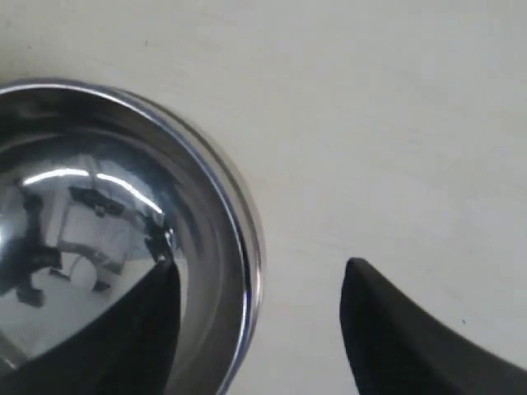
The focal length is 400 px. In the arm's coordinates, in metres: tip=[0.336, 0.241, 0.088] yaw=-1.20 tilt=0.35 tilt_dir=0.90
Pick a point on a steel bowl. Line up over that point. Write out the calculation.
Steel bowl: at (110, 166)
Where the gripper would land: (289, 232)
Gap right in the image ~ -0.066 m
Gap up in the image ~ 0.033 m
Image right, in the arm's axes = (cos(yaw), sin(yaw)) = (cos(-1.20), sin(-1.20)) = (0.362, -0.932)
Image up, in the arm's axes = (-sin(yaw), cos(yaw)) = (0.932, 0.362)
Move = gap right * image right + gap up * image up = -0.066 * (0.362, -0.932) + 0.033 * (0.932, 0.362) = (0.007, 0.073) m
Target = tip + move = (0.336, 0.241) + (0.007, 0.073) = (0.343, 0.314) m
Distance to move = sqrt(0.007**2 + 0.073**2) = 0.073 m
Lined up to begin with (within 0.02 m)? 0.073 >= 0.02, so no
